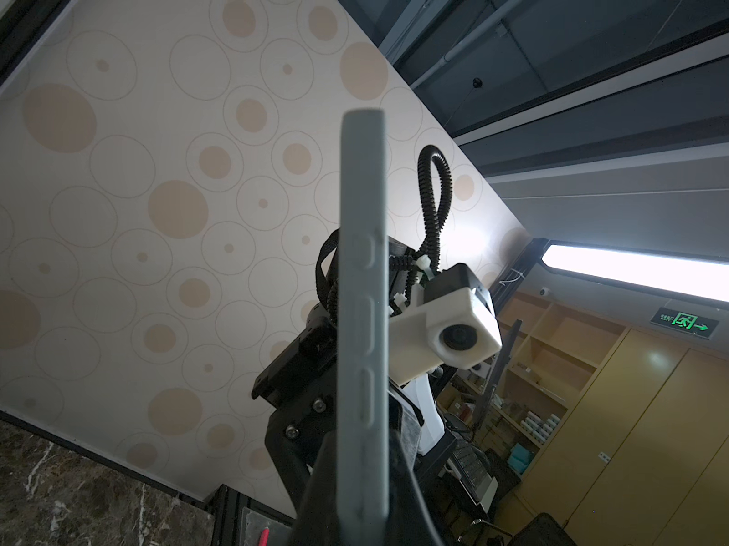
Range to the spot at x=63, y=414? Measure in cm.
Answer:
58.6 centimetres
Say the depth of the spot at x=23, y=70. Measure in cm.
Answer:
48.9 centimetres
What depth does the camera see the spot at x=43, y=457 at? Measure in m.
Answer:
0.491 metres
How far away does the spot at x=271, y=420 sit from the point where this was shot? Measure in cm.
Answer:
18.5 centimetres
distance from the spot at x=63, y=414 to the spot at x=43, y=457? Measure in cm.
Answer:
11.6 centimetres
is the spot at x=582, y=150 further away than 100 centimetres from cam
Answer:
Yes
